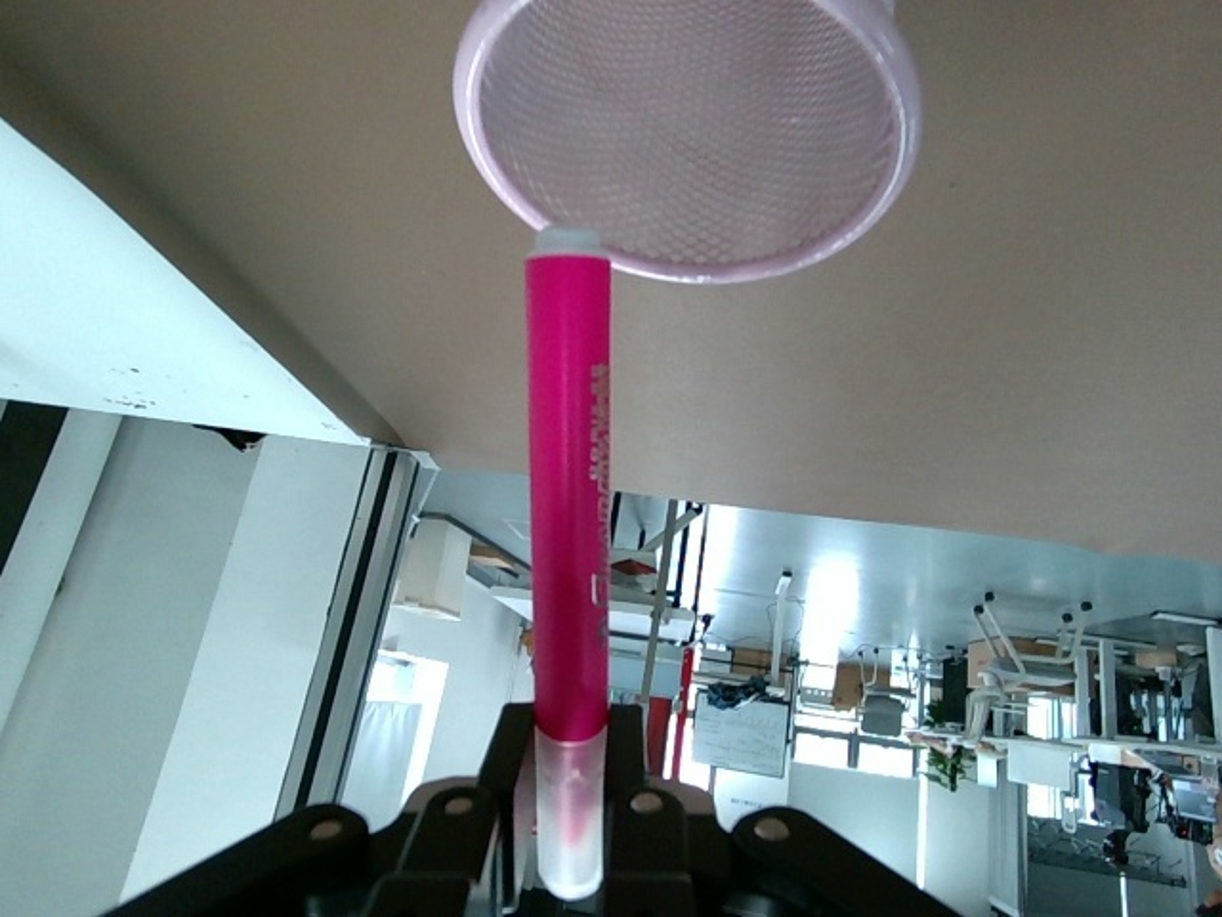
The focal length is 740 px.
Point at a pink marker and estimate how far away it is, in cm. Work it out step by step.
Location: (569, 554)
Edges: (533, 575), (608, 575)
Apparent size = 608 - 533 = 75 px
True size ≈ 1.4 cm
Depth = focal length · true size / apparent size = 740 · 1.4 / 75 = 13.8 cm
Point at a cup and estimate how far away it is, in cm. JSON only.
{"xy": [688, 132], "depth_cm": 17.4}
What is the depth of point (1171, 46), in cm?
19.8
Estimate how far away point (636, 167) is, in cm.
17.1
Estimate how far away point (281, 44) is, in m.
0.248
